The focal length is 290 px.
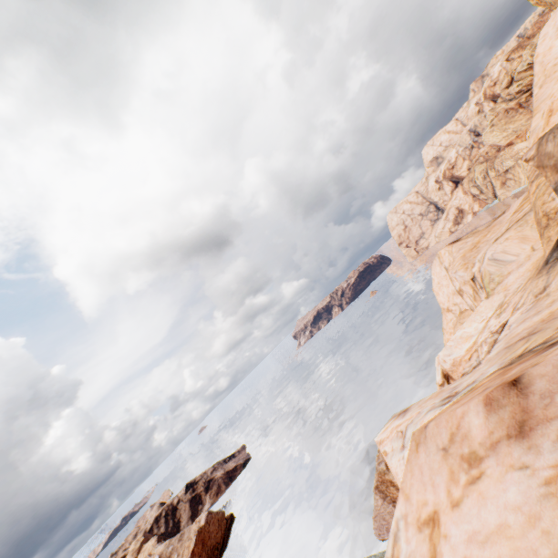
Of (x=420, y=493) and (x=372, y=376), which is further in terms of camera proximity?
(x=372, y=376)

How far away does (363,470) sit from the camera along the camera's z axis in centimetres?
4664

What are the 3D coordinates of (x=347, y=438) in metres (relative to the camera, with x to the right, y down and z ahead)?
(13.94, 32.18, 58.78)

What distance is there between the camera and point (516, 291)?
15.0 meters

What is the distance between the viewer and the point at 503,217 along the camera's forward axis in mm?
23499

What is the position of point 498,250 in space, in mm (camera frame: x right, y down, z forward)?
(12916, -1676, 17344)

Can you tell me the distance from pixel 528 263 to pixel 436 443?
15.7 metres

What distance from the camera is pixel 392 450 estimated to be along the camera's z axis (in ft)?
33.5

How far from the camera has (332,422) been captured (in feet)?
231

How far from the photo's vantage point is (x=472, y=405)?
411cm

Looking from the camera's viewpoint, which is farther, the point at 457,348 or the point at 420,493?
the point at 457,348

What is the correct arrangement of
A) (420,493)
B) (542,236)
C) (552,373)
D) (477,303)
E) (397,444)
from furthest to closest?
(477,303) → (542,236) → (397,444) → (420,493) → (552,373)

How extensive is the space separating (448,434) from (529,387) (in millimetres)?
1438

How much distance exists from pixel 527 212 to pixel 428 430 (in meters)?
18.3

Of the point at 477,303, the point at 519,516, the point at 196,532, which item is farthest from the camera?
the point at 196,532

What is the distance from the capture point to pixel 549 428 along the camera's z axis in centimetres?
285

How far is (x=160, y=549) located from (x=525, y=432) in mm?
91745

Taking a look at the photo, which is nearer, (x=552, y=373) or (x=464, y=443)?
(x=552, y=373)

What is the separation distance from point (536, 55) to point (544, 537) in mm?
28466

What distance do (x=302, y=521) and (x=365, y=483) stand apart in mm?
13914

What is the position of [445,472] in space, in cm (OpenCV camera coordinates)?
(230, 268, 403)

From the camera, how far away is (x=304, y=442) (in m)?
73.6

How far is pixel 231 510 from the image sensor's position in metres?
75.5
